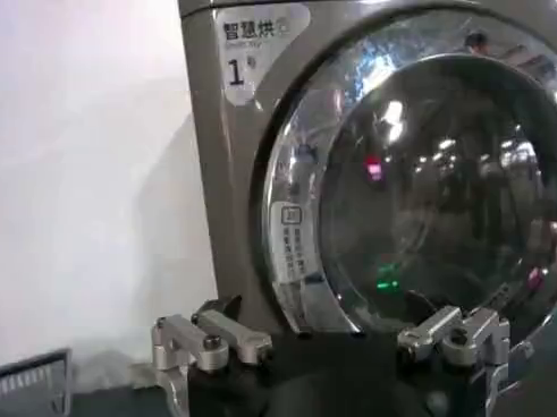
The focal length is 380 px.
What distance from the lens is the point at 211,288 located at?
1.295 meters

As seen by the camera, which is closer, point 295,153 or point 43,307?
point 295,153

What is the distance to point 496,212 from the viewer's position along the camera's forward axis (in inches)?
20.63

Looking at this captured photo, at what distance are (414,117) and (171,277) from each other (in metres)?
1.007

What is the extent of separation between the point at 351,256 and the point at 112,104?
0.998 metres

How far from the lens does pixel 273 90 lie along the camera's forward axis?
479 mm

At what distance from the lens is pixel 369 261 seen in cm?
53.1

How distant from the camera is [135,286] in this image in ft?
4.176

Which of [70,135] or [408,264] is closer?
[408,264]

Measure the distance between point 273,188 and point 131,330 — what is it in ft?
3.403

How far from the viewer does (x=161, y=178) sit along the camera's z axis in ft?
4.089

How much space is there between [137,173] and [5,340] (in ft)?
2.227

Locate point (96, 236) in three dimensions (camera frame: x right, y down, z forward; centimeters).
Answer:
(-58.0, 8.9, 124.5)

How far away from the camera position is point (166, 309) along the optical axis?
128.9cm

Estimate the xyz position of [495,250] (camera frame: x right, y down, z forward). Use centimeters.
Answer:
(32.1, 6.3, 52.9)

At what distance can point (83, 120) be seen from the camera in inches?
47.29

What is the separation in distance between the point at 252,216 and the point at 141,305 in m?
0.937

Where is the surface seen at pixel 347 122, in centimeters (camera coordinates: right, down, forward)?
(9.1, -11.1, 48.2)

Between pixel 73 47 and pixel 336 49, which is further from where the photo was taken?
pixel 73 47

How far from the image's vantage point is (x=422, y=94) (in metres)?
0.500

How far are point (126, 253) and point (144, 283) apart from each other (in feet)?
0.385
